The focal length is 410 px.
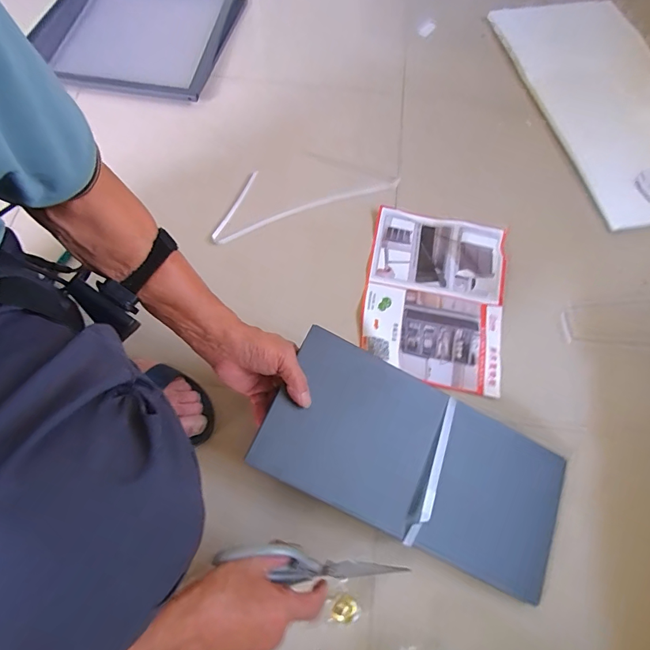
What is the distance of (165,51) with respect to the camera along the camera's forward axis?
0.952 meters

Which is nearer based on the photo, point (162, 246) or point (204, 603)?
point (204, 603)

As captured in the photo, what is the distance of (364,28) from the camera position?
1.127m

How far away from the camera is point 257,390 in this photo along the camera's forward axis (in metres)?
0.489

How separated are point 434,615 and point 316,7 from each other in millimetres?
1404

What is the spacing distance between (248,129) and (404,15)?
651 millimetres

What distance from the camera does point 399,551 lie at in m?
0.478

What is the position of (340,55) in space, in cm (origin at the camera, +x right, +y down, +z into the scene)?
(4.4, -78.3, 119.1)

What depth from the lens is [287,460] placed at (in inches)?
17.43

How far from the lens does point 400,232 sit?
26.14 inches

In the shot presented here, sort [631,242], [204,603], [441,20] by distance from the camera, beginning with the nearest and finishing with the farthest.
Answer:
[204,603] < [631,242] < [441,20]

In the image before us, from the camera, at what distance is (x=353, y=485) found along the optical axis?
450mm

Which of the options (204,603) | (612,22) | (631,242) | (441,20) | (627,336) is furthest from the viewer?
(441,20)

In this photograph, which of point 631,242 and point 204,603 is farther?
point 631,242

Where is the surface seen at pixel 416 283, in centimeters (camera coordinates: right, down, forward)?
(13.9, -6.3, 62.3)

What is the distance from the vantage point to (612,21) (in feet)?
2.790

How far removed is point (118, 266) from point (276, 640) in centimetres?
36.6

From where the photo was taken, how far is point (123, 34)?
3.098ft

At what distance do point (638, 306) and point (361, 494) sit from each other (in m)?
0.505

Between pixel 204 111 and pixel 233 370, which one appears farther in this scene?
pixel 204 111

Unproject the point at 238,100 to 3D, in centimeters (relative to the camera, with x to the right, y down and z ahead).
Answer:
(-16.1, -41.6, 75.9)

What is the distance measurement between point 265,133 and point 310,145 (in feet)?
0.287

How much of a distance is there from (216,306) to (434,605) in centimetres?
40.5
